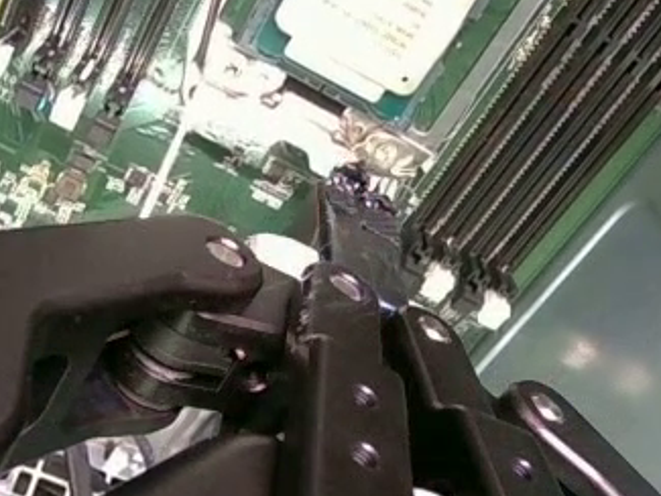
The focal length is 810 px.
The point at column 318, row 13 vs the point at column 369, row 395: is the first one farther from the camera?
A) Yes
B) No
A)
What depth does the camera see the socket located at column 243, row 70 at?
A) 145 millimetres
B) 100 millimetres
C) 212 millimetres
C)
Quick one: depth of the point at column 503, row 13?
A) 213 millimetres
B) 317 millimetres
A)
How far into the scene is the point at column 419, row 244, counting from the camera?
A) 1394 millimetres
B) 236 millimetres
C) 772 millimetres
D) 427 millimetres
B)
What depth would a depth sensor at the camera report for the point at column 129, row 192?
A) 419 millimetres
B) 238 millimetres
B)
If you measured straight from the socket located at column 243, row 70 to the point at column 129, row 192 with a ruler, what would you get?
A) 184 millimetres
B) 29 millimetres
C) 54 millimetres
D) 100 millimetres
C)
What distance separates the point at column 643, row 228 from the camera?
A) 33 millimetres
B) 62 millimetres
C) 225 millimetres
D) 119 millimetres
C)
